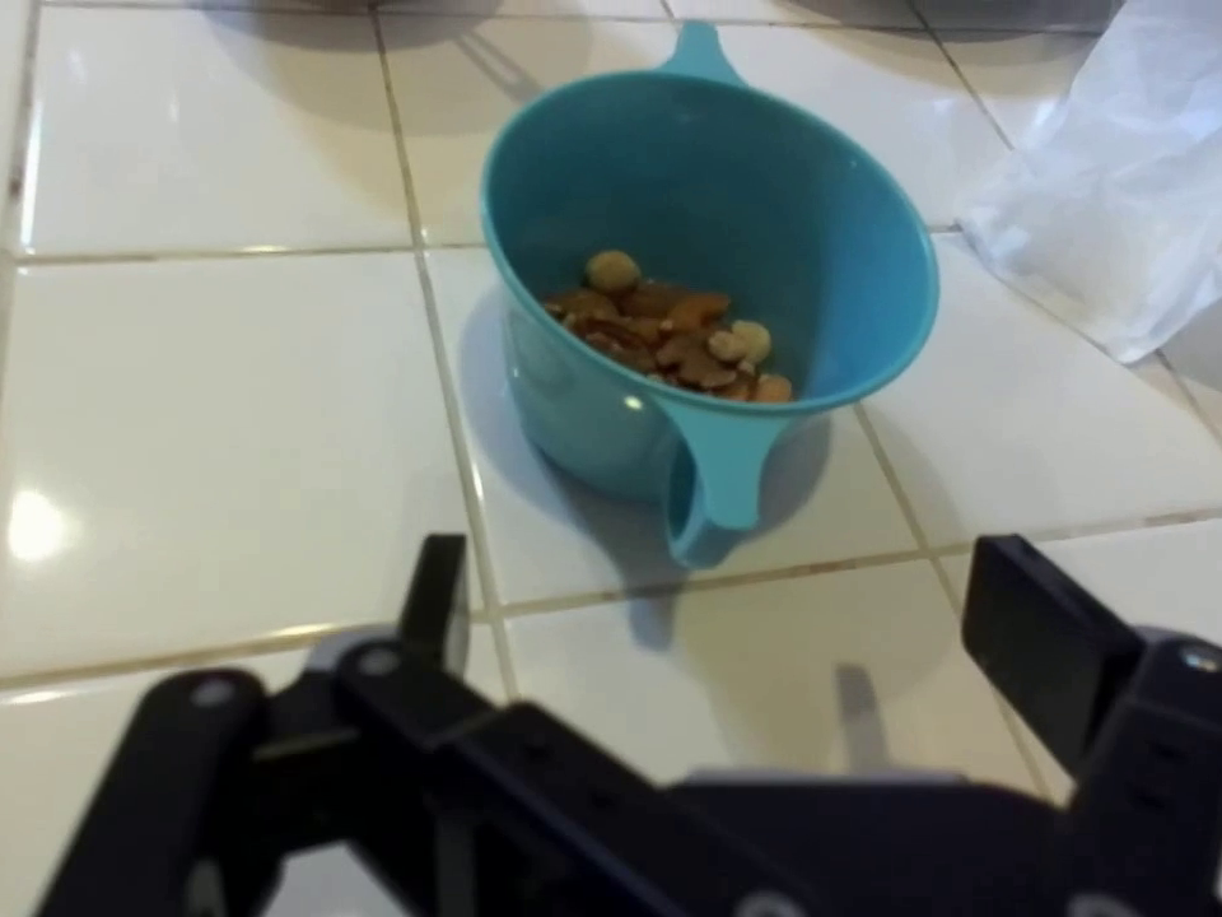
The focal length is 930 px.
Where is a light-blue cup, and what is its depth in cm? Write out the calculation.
Location: (661, 163)
Edge pixels: (527, 436), (823, 122)
Apparent span = sqrt((823 - 527)**2 + (436 - 122)**2) = 432 px
Real span ~ 10.0 cm
Distance = focal length * real span / apparent span = 930 * 10.0 / 432 = 21.5 cm
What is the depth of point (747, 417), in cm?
16.4
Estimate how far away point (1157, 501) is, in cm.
25.4
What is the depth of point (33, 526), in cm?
19.5
